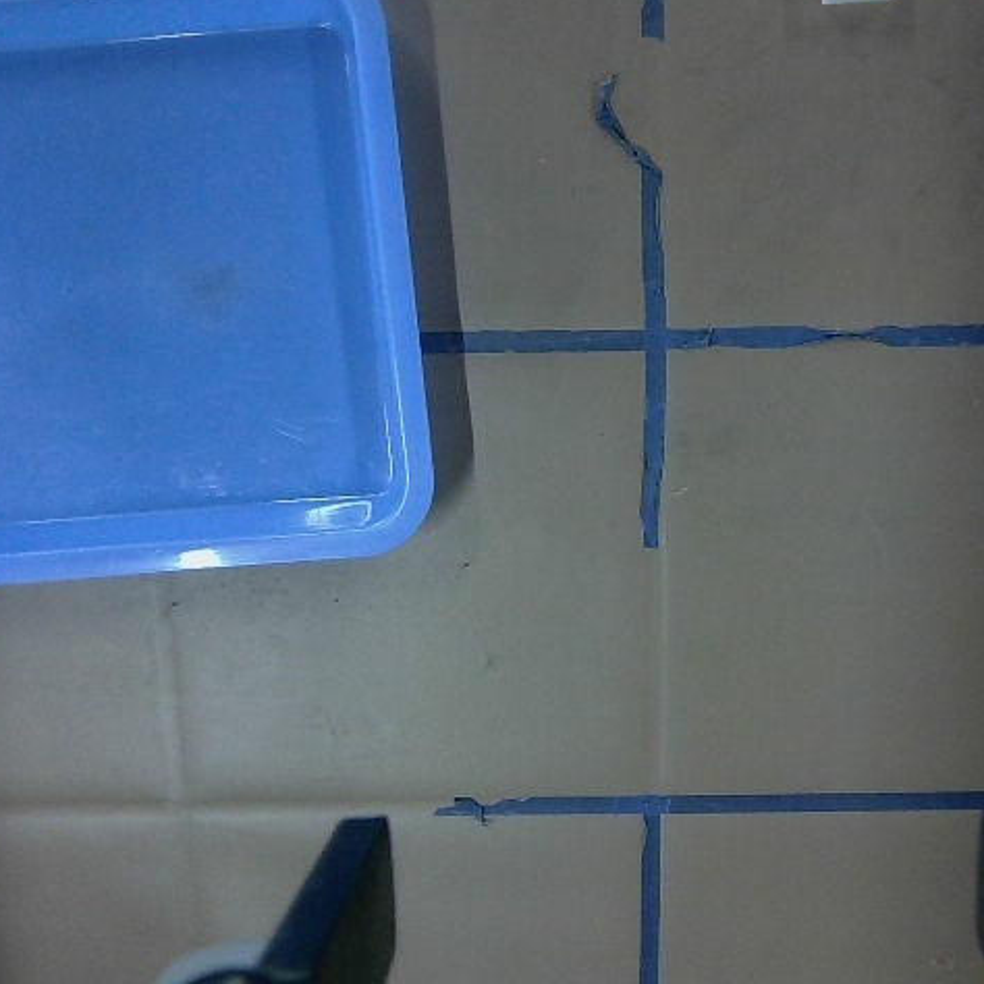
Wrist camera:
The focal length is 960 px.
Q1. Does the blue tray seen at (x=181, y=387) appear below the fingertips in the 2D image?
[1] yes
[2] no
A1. 2

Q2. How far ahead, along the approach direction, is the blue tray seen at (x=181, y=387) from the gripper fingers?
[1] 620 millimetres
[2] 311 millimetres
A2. 2

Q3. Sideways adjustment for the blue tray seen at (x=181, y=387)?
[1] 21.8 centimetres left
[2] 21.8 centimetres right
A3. 1

